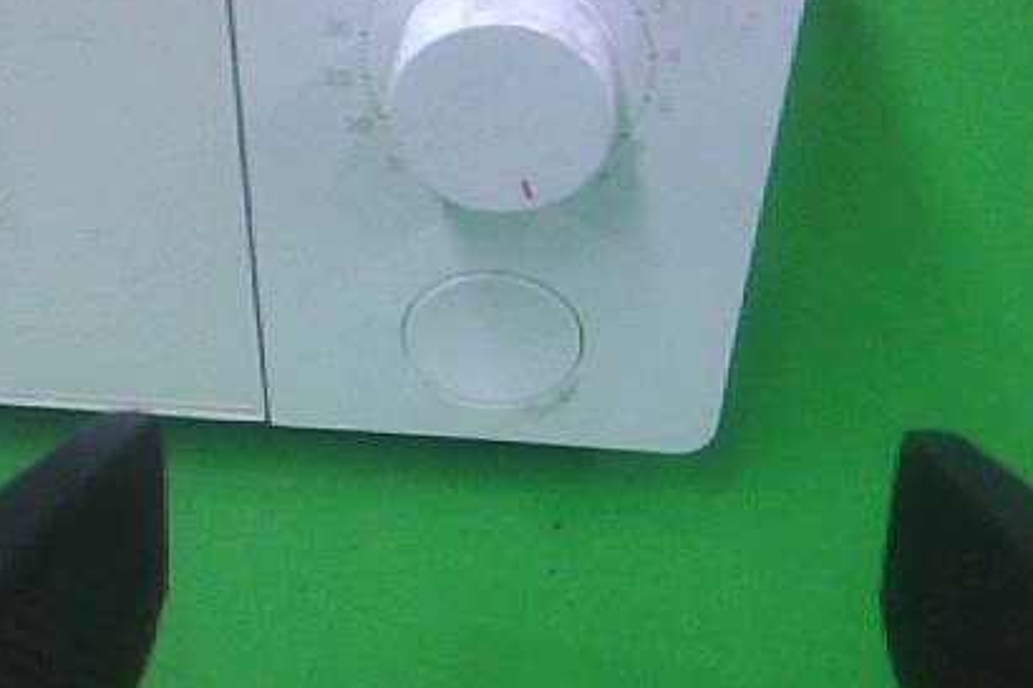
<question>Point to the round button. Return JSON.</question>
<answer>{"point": [490, 336]}</answer>
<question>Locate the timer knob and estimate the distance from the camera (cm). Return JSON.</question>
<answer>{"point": [507, 89], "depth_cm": 19.3}</answer>
